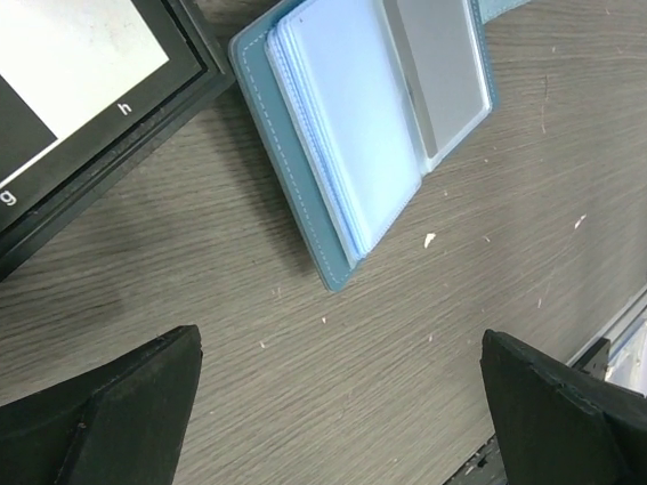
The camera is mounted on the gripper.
**Question:** The card holder seen at (339, 217): nearer than 4 centimetres to the end effector's fingertips?
**Answer:** Nope.

